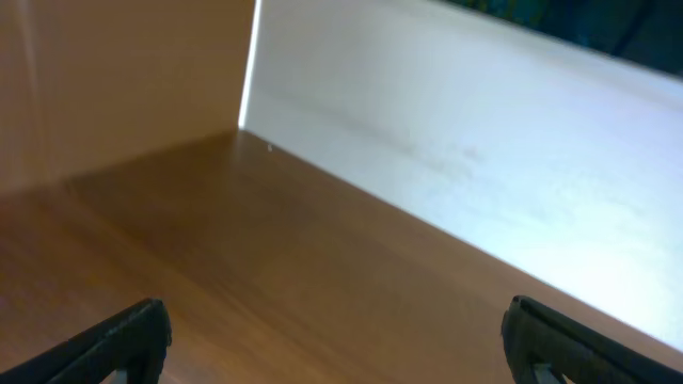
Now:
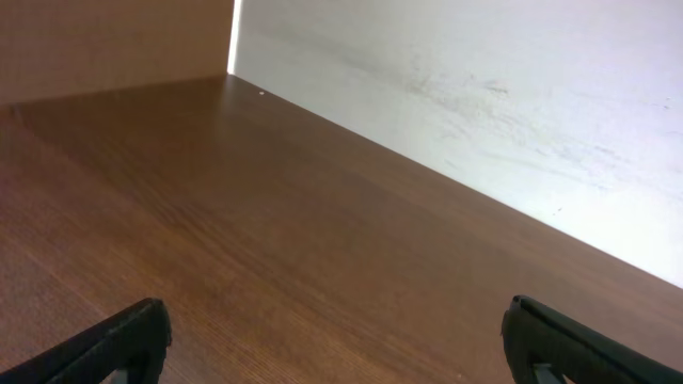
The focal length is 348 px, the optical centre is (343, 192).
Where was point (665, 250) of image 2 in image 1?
[619, 296]
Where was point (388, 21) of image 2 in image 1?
[384, 95]
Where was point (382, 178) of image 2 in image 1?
[378, 233]
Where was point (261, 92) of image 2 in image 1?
[270, 147]
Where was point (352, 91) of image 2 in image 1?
[351, 149]
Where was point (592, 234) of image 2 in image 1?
[559, 281]
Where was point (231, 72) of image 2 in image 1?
[241, 126]
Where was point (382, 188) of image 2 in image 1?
[378, 243]
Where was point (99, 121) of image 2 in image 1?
[137, 190]
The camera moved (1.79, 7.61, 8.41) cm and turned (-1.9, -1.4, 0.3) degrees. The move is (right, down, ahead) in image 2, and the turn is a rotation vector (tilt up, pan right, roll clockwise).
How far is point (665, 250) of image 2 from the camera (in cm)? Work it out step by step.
Same point in image 1: (619, 296)
Lens distortion: small
Without the rotation = (619, 296) rotated by (1.9, 1.4, -0.3) degrees = (631, 284)
Disparity in x = 631 - 665 = -34 px
Pixels from centre = 631 - 343 = 288 px
Depth = (focal length * move right - pixels from centre * move ahead) / disparity = (348 * 1.79 - 288 * 8.41) / (-34) = (622.92 - 2422.08) / (-34) = -1799.16 / (-34) = 52.9 cm
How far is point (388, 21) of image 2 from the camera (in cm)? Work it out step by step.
Same point in image 1: (384, 95)
Lens distortion: small
Without the rotation = (384, 95) rotated by (1.9, 1.4, -0.3) degrees = (393, 82)
Disparity in y = 82 - 21 = 61 px
Pixels from centre = 82 - 192 = -110 px
Depth = (focal length * move down - pixels from centre * move ahead) / disparity = (348 * 7.61 - (-110) * 8.41) / 61 = (2648.28 - (-925.1)) / 61 = 3573.38 / 61 = 58.6 cm
